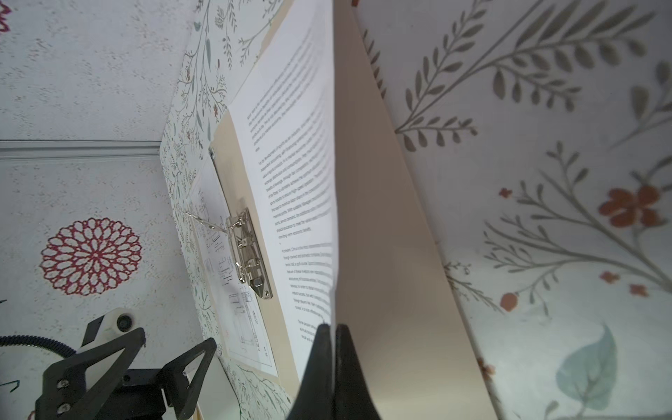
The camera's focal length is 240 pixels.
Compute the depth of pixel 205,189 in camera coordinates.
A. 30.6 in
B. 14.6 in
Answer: B
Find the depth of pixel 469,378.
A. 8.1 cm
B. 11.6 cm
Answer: B
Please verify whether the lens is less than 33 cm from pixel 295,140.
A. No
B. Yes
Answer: B
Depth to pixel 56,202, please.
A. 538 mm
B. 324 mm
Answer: A
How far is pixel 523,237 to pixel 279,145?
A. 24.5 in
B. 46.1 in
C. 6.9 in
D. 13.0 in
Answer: C
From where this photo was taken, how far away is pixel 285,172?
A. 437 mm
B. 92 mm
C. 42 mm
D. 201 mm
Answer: D
